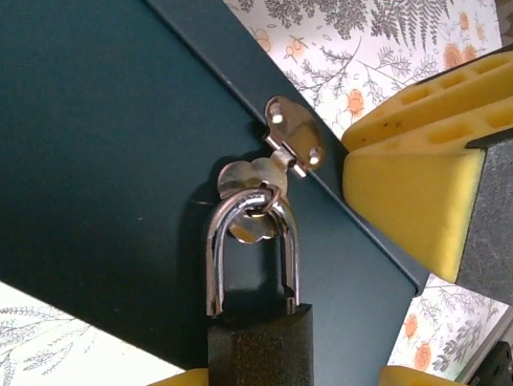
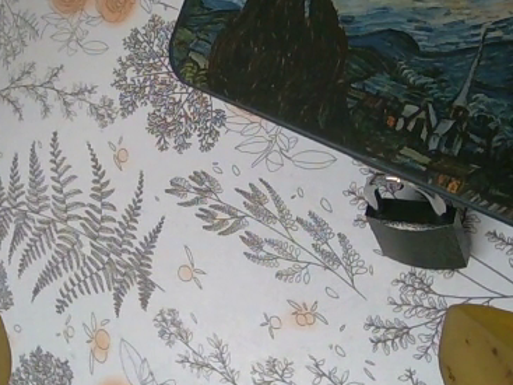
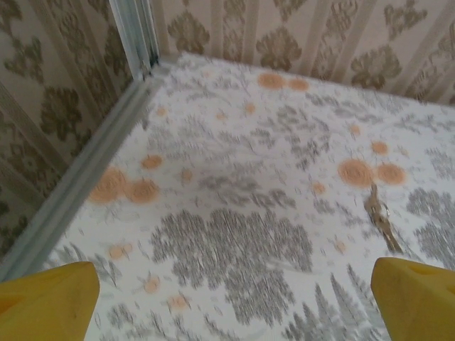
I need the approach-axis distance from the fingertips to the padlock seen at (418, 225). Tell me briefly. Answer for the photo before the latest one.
8.6 centimetres more.
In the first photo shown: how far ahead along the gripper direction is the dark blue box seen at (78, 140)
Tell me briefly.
Approx. 0.7 centimetres.
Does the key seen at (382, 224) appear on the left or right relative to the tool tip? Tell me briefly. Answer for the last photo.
right
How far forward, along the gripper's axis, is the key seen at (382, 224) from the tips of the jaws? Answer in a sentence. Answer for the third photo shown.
That'd be 16.3 centimetres.
